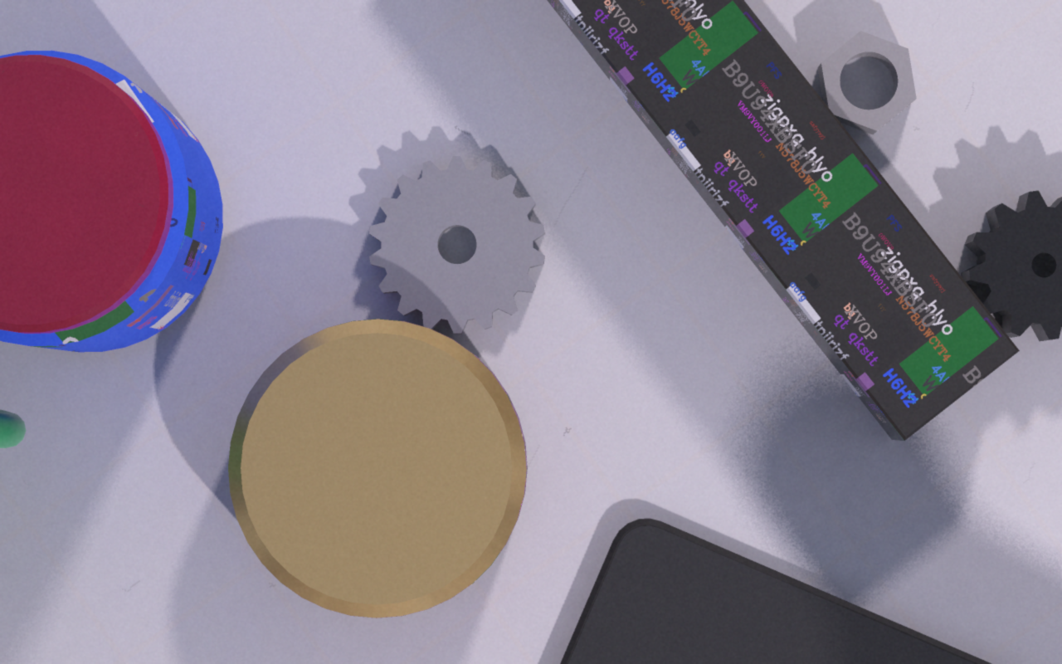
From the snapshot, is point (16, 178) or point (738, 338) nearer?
point (16, 178)

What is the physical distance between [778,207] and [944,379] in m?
0.07

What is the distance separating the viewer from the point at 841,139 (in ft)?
3.03

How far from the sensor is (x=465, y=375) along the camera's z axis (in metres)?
0.93

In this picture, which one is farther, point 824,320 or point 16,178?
point 824,320

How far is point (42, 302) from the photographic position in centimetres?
84.6

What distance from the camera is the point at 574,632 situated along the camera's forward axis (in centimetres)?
95.2

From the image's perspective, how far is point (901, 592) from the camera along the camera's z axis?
958 mm

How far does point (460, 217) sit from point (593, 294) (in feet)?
0.15

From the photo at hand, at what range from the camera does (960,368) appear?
3.026 ft

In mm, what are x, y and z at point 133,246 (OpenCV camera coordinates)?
(-103, -22, 846)

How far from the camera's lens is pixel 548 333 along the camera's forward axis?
0.96 metres

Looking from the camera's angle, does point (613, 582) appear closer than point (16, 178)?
No

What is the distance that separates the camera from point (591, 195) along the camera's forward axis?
37.86 inches

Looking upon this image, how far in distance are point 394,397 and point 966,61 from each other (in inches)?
7.76

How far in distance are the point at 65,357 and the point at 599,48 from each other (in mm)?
183

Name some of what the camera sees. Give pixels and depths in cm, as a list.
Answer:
- can (377, 468): 92.5 cm
- gear (1014, 268): 94.1 cm

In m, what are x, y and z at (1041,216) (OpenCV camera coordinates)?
(0.147, -0.033, 0.941)
